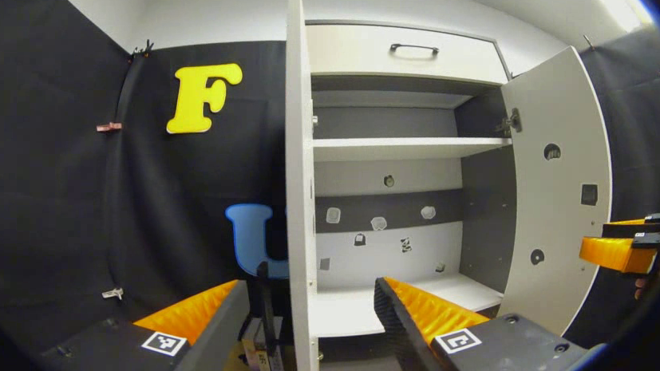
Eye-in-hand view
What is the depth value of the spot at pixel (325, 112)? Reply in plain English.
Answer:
The spot at pixel (325, 112) is at a depth of 16.3 cm.
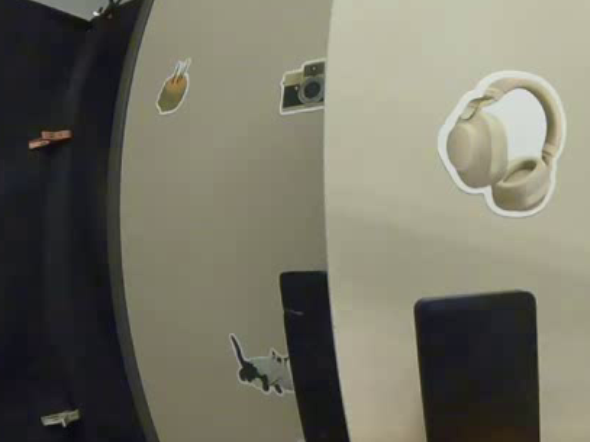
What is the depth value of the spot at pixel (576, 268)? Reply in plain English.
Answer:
The spot at pixel (576, 268) is at a depth of 10.7 cm.
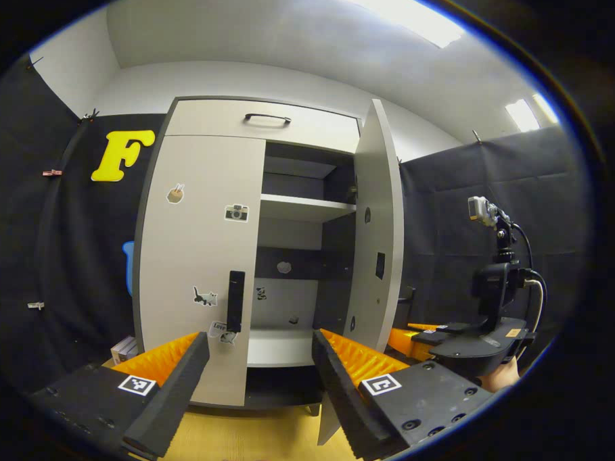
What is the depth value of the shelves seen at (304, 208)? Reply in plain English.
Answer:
The shelves seen at (304, 208) is at a depth of 57.8 cm.
